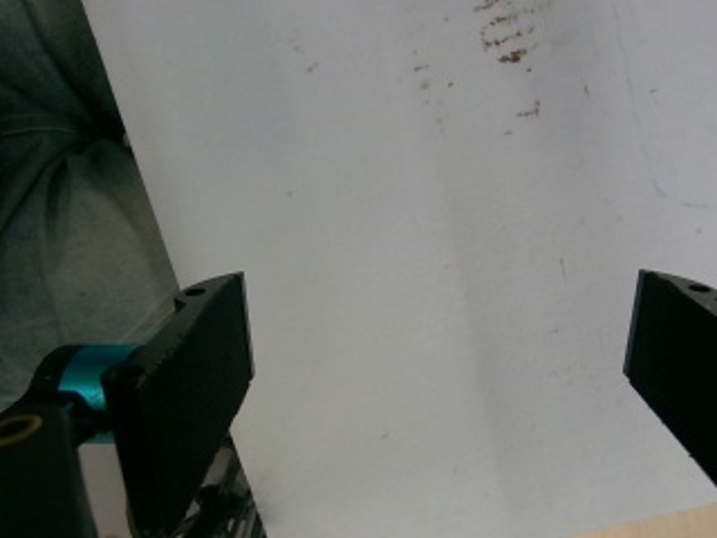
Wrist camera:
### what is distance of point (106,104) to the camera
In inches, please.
roughly 18.3 inches

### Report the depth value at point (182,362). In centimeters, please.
roughly 7.6 centimeters

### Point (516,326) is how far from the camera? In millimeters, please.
roughly 303 millimeters

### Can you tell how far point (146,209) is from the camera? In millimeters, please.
roughly 348 millimeters

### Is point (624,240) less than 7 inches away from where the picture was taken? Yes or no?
no

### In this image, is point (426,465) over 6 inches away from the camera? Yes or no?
yes

